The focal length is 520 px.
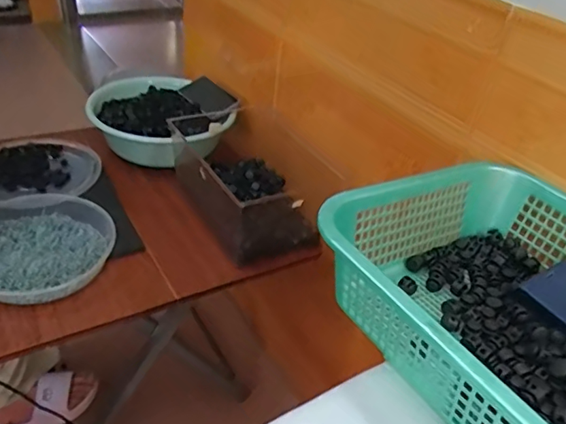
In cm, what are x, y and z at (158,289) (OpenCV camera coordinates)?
(-19.1, 11.8, 80.0)

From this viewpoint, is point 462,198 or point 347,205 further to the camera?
point 462,198

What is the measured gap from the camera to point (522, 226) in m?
0.60

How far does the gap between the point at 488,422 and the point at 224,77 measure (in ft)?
3.24

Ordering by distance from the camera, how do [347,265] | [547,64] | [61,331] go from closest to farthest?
[347,265] < [547,64] < [61,331]

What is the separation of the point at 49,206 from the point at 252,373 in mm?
610

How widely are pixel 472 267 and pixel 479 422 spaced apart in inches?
8.91

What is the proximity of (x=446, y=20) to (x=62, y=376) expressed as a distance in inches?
38.80

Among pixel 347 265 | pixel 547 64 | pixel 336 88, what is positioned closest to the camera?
pixel 347 265

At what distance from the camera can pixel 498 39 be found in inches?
23.63

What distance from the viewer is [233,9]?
1117mm

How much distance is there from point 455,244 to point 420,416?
0.24 meters

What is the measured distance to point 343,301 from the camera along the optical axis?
0.49 meters

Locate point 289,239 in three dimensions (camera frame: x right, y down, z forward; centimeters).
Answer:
(1.1, 4.8, 91.7)

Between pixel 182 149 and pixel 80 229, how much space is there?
256 millimetres

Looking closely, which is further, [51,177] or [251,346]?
[251,346]

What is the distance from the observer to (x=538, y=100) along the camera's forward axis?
59.6cm

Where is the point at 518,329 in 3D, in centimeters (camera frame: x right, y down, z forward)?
(21.9, 10.9, 48.8)

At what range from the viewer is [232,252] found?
853mm

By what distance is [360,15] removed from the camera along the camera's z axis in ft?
3.02

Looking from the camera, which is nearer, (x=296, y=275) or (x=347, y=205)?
(x=347, y=205)

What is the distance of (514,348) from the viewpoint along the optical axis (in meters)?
0.47

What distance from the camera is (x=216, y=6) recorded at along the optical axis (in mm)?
1130
